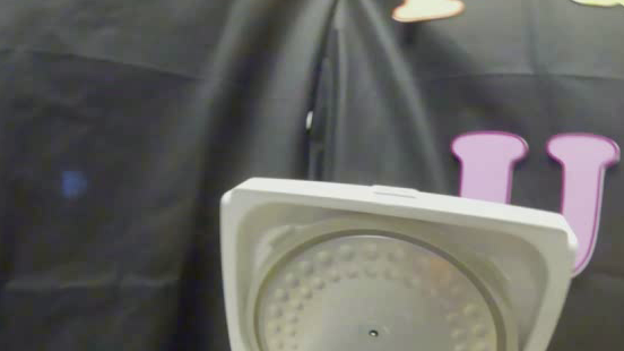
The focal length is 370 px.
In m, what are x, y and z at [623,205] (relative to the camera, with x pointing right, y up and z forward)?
(0.480, -0.021, 0.411)

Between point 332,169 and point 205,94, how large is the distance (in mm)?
317

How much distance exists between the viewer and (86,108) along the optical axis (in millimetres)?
556

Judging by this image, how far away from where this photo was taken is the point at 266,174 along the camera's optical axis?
721 millimetres

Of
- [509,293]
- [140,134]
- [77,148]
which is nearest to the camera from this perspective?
[509,293]

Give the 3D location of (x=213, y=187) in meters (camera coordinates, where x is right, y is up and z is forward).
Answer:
(-0.198, -0.022, 0.710)

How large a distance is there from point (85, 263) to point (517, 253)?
65.9 cm

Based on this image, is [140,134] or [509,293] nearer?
[509,293]

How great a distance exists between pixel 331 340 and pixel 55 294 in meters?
0.57

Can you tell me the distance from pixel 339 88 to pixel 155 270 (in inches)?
22.13

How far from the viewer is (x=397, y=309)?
185mm

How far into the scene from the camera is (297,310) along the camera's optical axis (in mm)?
205

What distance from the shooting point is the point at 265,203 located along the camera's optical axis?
0.21 m

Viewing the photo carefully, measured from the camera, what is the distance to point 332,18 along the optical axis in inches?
33.45

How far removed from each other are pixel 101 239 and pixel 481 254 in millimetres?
628

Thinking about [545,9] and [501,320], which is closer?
[501,320]

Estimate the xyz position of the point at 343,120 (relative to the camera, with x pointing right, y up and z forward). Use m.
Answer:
(0.063, 0.132, 0.752)

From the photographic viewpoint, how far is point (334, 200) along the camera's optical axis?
7.56 inches

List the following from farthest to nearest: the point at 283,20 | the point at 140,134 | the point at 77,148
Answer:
the point at 283,20
the point at 140,134
the point at 77,148

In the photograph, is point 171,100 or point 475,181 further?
point 171,100

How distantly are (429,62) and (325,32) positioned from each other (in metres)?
0.27

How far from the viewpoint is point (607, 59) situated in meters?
0.47

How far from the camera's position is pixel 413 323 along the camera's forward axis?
0.600 feet
